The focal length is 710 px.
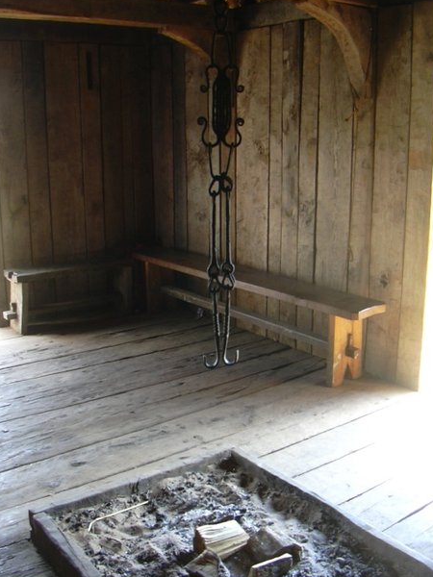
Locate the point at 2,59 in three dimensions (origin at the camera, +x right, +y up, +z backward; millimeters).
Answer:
(-1561, 1673, -5134)

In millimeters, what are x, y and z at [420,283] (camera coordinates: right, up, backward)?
(1152, 30, -4020)

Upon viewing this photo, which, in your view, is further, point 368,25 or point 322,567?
point 368,25

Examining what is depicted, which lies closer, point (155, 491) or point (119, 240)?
point (155, 491)

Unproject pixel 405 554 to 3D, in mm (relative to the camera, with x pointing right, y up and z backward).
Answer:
(608, -856, -2311)

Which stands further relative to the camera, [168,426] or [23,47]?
[23,47]

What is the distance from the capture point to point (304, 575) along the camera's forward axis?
2.33m

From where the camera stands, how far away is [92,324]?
219 inches

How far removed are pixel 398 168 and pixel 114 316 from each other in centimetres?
265

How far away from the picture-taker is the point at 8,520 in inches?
110

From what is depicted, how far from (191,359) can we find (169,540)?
2.22 meters

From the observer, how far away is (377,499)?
116 inches

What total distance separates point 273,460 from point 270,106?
2490 millimetres

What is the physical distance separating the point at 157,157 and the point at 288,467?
3.37 meters

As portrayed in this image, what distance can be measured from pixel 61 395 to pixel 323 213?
6.48ft

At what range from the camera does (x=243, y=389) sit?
417 cm

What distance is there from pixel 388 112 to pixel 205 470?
7.52ft

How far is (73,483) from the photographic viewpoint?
3.09 m

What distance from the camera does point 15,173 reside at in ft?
17.6

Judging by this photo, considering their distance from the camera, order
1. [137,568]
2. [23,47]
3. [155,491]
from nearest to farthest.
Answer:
[137,568] < [155,491] < [23,47]

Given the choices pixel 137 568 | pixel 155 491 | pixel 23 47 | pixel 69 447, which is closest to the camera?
pixel 137 568

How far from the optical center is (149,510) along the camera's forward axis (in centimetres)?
276

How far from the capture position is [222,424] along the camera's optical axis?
3.70 m
